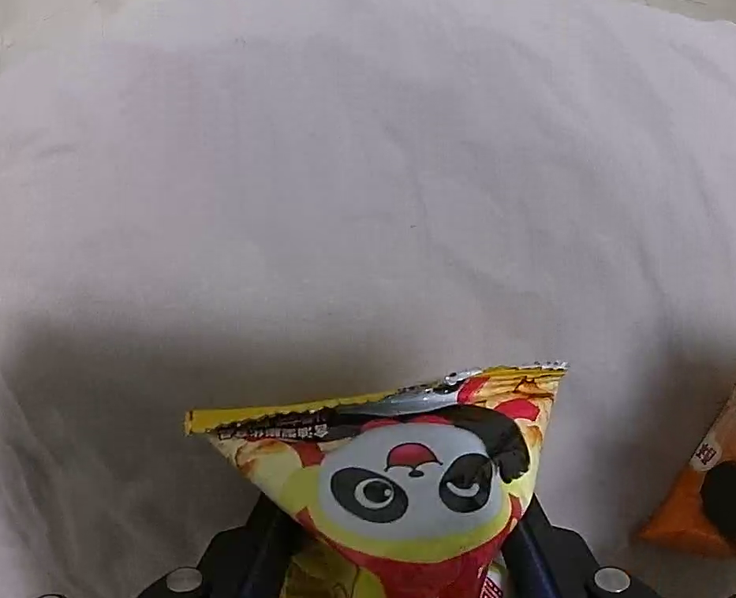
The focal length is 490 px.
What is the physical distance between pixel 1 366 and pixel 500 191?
0.14 meters

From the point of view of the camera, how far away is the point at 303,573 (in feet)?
0.28

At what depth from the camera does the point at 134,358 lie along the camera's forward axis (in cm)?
10.8

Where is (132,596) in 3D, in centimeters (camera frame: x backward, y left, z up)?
(-10.5, 6.8, -8.1)

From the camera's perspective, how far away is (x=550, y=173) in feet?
0.40

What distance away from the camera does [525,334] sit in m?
0.12

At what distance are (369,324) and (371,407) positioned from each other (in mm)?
29

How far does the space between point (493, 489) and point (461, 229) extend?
0.07m

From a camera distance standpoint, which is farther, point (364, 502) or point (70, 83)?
point (70, 83)

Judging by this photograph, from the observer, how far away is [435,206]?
0.12 meters

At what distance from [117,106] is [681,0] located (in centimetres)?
155.1

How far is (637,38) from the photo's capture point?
129mm

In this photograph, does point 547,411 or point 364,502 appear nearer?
point 364,502

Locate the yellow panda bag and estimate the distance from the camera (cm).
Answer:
(414, 502), 7.4 cm

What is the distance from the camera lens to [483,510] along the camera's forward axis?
7.4 centimetres

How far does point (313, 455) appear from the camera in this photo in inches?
3.26

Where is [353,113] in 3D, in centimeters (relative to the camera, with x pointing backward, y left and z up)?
(-11.6, 0.4, 4.7)

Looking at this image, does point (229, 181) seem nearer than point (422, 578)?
No
